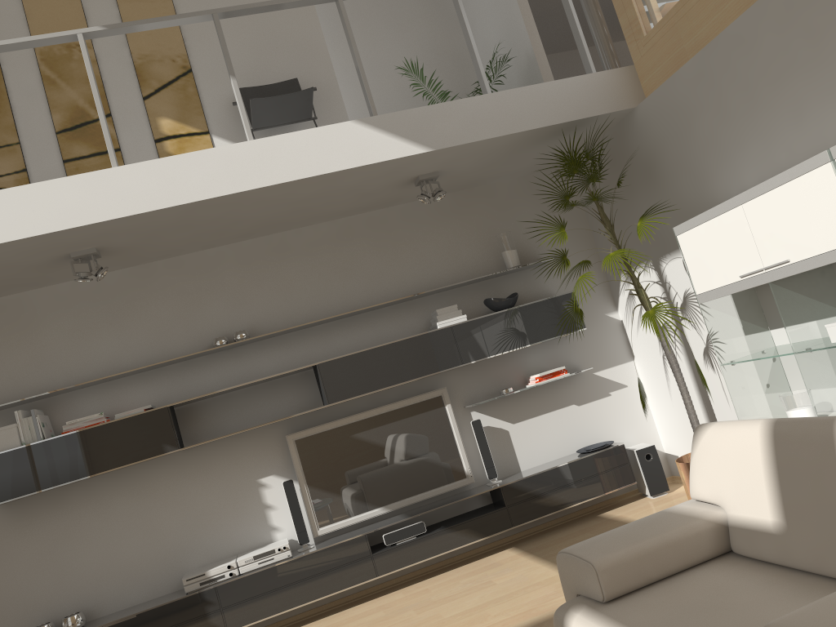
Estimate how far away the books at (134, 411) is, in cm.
484.9
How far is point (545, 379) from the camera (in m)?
5.54
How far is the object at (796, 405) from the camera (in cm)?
391.6
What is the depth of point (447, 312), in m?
5.42
